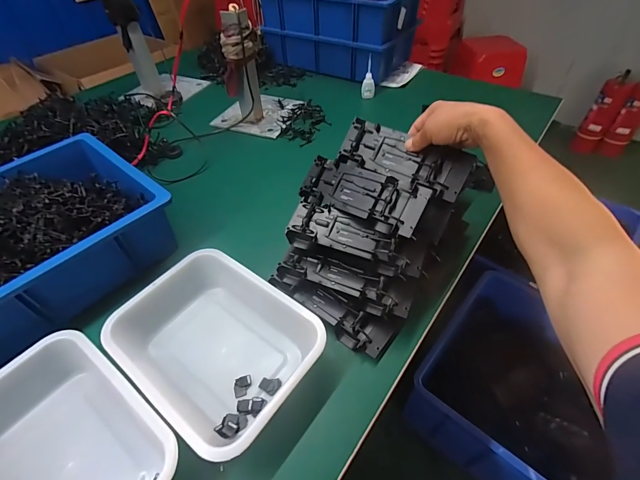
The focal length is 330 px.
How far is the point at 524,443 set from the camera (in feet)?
2.85

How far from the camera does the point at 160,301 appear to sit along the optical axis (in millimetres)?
463

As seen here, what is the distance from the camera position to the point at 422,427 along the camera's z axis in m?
0.97

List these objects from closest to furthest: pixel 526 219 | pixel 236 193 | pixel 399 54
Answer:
1. pixel 526 219
2. pixel 236 193
3. pixel 399 54

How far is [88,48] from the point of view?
1.87 meters

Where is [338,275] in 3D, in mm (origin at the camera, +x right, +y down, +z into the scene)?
(26, 51, 471)

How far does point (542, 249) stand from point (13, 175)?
80.4 cm

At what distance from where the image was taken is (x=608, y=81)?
1.97 metres

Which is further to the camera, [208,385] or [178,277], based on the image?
[178,277]

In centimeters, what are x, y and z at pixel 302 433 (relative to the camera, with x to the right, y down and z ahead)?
(-2.1, 22.7, 39.0)

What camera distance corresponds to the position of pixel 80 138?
63.2 centimetres

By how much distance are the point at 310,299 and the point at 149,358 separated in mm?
227

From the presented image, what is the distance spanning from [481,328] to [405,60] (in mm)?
896

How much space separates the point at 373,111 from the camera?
2.925 feet

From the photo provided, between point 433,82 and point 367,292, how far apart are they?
31.32 inches

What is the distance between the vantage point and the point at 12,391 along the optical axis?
1.261 feet

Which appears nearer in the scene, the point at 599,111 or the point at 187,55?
the point at 187,55

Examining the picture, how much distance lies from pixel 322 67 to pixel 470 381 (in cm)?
107.9

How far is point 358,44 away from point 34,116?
870 mm

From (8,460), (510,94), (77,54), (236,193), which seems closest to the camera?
(8,460)

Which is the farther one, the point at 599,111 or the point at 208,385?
the point at 599,111

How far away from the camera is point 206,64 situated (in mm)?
1104

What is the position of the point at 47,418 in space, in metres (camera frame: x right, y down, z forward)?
(-0.320, 0.210, 0.390)
